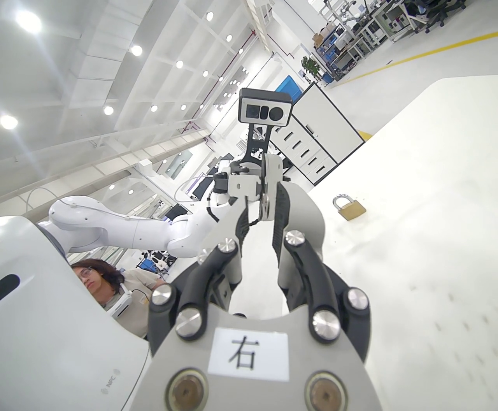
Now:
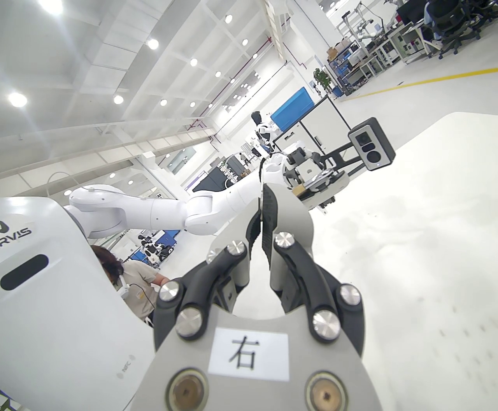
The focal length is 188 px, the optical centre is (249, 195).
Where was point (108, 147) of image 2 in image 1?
[104, 159]
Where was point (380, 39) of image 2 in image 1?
[364, 19]
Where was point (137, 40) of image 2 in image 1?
[120, 48]
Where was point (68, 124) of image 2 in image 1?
[61, 141]
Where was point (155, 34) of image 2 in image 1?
[138, 40]
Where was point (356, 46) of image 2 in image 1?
[341, 30]
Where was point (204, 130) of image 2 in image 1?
[198, 131]
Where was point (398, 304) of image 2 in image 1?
[387, 296]
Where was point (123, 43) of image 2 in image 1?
[106, 53]
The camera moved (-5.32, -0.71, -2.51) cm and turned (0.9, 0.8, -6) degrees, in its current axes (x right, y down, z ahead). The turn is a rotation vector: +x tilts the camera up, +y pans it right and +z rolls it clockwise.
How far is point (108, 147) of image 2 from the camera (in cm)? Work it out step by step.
In image 1: (104, 159)
Lens distortion: too large to triangulate
Depth: about 400.0 cm
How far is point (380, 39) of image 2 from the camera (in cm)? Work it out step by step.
In image 1: (364, 19)
Lens distortion: too large to triangulate
Depth: about 380.2 cm
